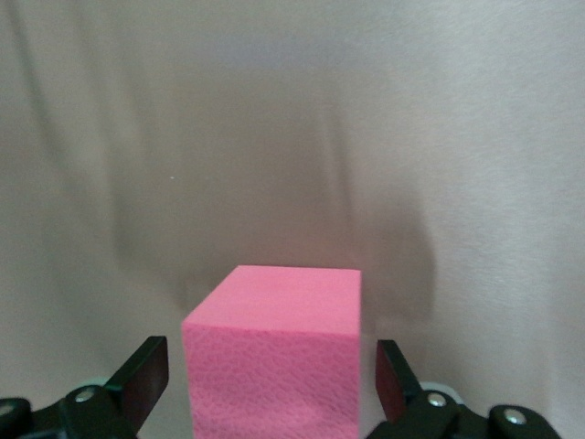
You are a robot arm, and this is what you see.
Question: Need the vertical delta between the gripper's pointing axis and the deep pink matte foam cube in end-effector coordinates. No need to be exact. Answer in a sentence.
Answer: I'd say 3 centimetres up.

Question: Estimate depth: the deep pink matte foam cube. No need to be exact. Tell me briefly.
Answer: Estimated at 11 centimetres.

